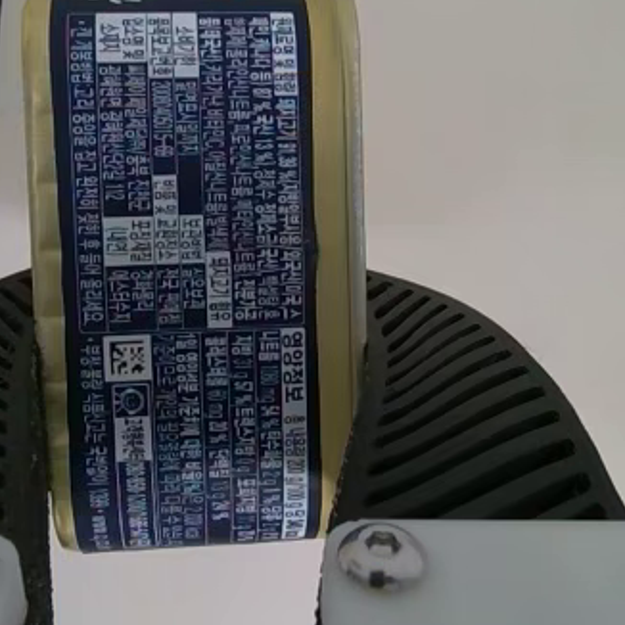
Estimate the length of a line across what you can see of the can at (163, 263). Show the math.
Real span ≈ 4.5 cm
Edge pixels: (32, 269), (364, 254)
Span in pixels = √((364 − 32)² + (269 − 254)²) = 332 px
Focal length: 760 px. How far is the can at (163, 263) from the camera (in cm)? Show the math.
Distance = focal length × real span / span in pixels = 760 × 4.5 / 332 = 10.3 cm
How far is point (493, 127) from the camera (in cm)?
27.2
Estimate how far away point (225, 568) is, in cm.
26.2
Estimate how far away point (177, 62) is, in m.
0.101
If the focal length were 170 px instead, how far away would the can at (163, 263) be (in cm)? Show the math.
Distance = focal length × real span / span in pixels = 170 × 4.5 / 332 = 2.3 cm
